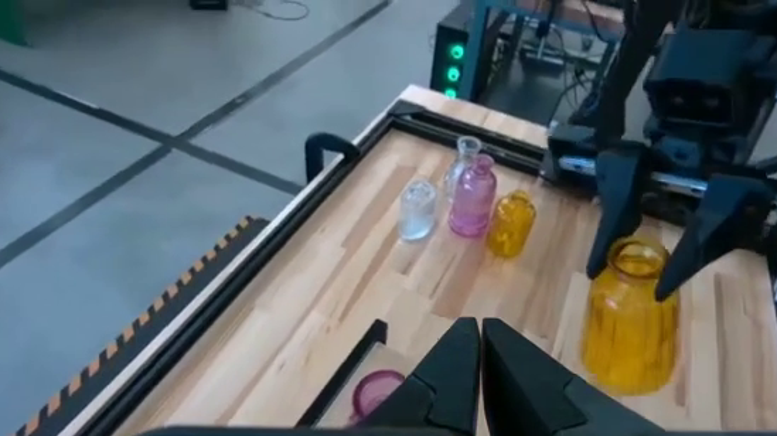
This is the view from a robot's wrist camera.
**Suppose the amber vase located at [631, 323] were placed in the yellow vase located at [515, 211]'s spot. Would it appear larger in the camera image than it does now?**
no

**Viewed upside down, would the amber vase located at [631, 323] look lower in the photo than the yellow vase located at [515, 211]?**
no

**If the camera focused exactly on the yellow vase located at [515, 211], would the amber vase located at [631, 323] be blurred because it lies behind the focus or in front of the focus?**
in front of the focus

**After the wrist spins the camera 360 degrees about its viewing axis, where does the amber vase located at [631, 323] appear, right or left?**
right

